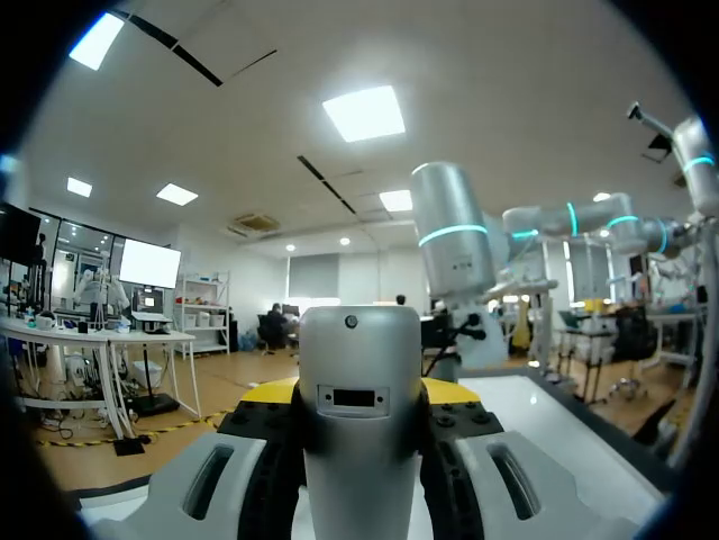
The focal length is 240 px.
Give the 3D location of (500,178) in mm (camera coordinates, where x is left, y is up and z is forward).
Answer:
(-1795, 1319, 2592)

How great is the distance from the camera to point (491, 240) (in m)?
0.347

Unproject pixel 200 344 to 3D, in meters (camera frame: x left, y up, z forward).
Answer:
(3.247, -1.321, 3.760)

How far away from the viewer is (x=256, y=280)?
529.4 centimetres

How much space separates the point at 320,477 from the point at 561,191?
4124mm

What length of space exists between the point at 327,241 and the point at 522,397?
479.2cm

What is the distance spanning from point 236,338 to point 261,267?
71.52 inches

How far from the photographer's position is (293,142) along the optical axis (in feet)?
6.871

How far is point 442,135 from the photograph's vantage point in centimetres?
199.2

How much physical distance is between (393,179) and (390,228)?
1536mm

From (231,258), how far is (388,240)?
3509 mm

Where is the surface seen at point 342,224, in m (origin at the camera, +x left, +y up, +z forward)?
(0.429, 1.002, 4.385)

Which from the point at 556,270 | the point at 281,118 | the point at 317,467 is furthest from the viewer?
the point at 556,270

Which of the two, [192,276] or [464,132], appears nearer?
[464,132]

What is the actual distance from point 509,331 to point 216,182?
18.867ft

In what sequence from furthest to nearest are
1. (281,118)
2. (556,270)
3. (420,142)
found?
1. (556,270)
2. (420,142)
3. (281,118)

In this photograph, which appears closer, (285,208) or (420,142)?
(420,142)

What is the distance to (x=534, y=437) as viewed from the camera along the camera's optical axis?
0.264 meters

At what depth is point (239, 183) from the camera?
2.736m

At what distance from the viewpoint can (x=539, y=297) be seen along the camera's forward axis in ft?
6.516

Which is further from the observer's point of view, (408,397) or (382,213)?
(382,213)

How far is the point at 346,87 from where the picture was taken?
144.3 cm

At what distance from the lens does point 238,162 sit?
2.283 meters
